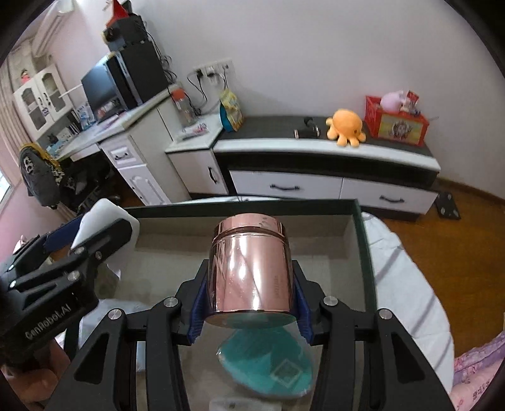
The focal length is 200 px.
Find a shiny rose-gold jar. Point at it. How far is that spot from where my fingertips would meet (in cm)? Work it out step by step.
Where the fingertips would meet: pixel (250, 270), depth ≈ 12.9 cm
Shiny rose-gold jar: pixel (251, 269), depth ≈ 8.4 cm
Ahead = object depth − fingertip depth = 8.4 − 12.9 = -4.5 cm
Right of the fingertips ≈ 0.0 cm
Down from the fingertips ≈ -1.3 cm
Straight-line distance = √(ahead² + right² + down²) = √((-4.5)² + 0.0² + (-1.3)²) = 4.7 cm
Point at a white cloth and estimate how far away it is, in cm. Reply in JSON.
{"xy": [407, 285], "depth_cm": 13.2}
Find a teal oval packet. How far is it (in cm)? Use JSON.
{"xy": [268, 364], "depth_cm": 9.9}
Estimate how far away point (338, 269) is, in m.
0.161
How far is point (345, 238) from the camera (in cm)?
16.7
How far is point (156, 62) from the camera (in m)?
0.772
